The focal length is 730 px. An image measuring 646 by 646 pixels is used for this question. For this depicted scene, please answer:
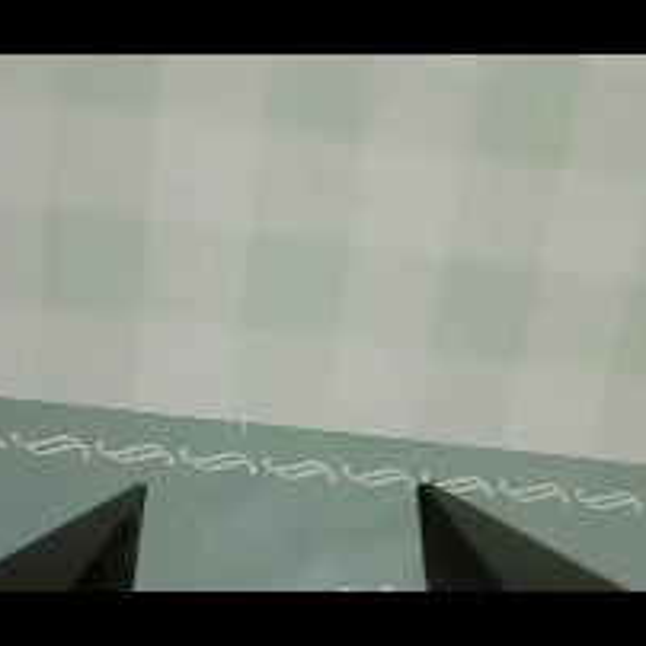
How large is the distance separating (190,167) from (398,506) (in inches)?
6.82

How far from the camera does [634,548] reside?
1.151 feet

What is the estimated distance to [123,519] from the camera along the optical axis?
0.545 ft

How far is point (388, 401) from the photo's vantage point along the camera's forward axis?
1.051ft

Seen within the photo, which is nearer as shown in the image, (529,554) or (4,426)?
(529,554)

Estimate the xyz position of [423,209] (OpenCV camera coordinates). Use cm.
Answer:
(4.1, -4.6, 30.4)

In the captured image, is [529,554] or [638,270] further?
[638,270]

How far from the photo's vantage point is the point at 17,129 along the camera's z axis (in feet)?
0.91

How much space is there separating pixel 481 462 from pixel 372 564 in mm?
69

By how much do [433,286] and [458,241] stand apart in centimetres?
2.1

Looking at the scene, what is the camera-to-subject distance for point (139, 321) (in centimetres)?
30.0

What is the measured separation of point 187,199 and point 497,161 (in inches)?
4.91

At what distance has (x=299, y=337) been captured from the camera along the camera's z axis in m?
0.31

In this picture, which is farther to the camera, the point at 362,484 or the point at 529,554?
the point at 362,484

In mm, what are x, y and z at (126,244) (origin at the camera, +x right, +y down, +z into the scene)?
(-79, -32, 293)

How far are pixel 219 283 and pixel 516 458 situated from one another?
6.09 inches

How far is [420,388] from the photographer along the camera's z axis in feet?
1.05

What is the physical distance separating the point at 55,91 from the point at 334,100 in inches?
4.15

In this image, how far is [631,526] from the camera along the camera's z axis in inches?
13.70

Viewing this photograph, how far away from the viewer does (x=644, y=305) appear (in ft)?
1.07

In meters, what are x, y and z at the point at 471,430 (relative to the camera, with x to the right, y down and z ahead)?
(0.066, 0.048, 0.328)
